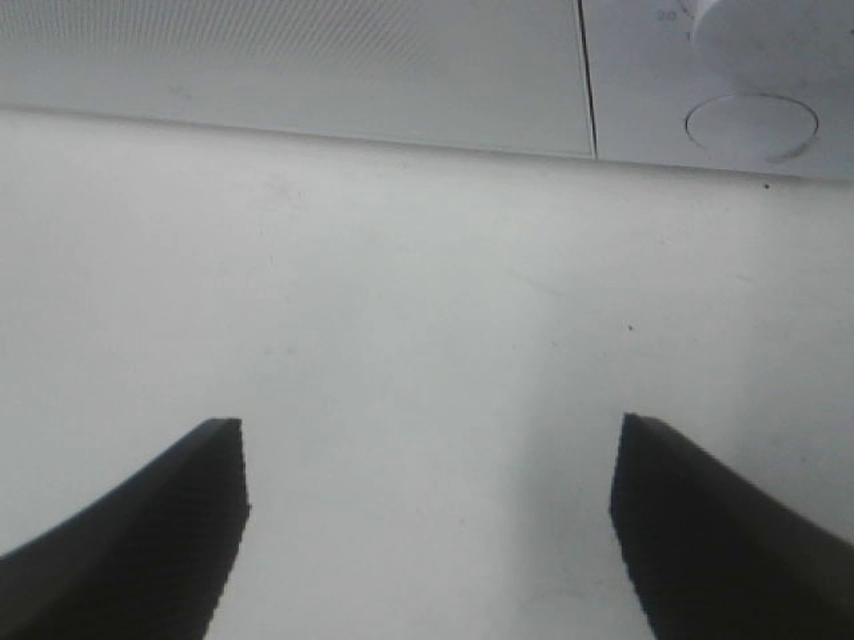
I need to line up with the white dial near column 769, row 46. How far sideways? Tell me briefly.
That's 7.3cm to the right.
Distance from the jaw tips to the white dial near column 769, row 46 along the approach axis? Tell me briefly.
4.9cm.
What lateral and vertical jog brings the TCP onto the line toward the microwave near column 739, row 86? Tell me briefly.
Move 8.7cm to the right and 6.0cm up.
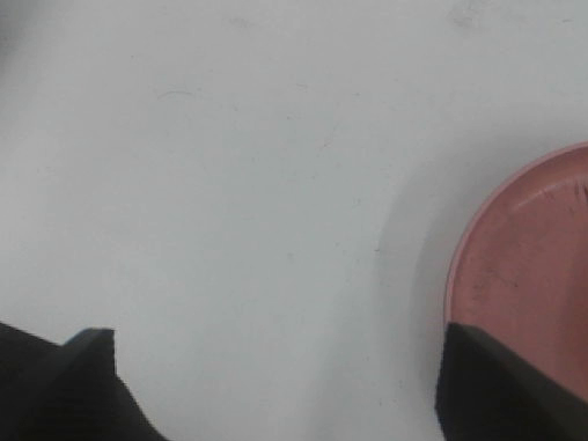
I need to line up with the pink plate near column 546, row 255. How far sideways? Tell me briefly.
That's 15.5cm to the right.
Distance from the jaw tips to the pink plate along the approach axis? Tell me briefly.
19.3cm.
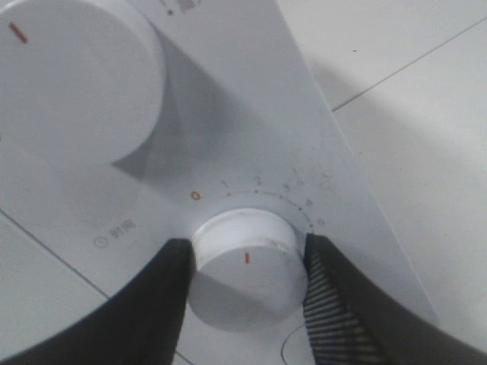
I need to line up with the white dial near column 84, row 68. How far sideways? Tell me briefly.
That's 3.3cm to the left.
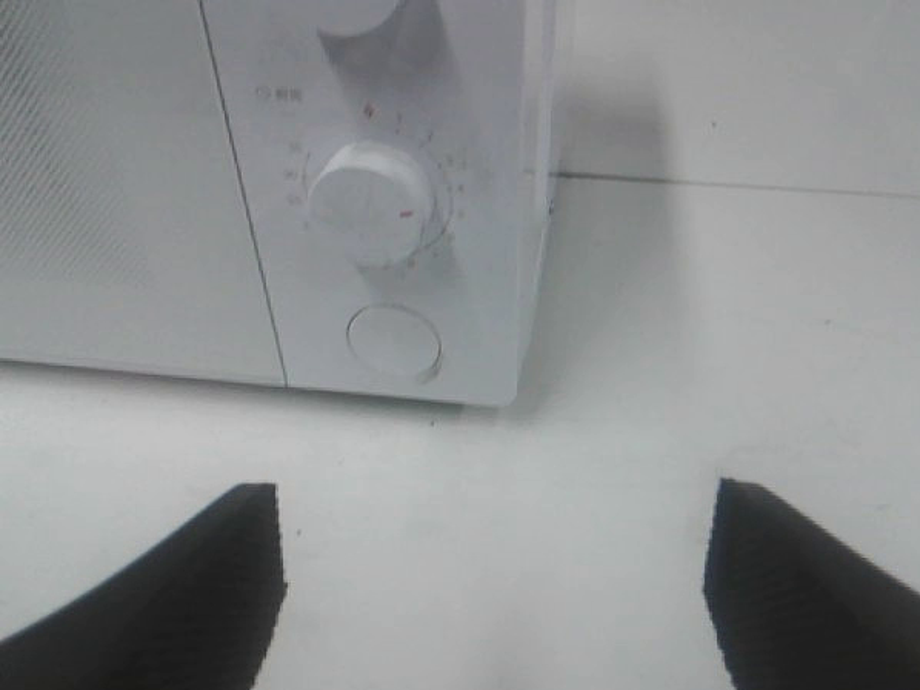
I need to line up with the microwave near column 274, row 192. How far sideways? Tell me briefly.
That's 6.9cm to the left.
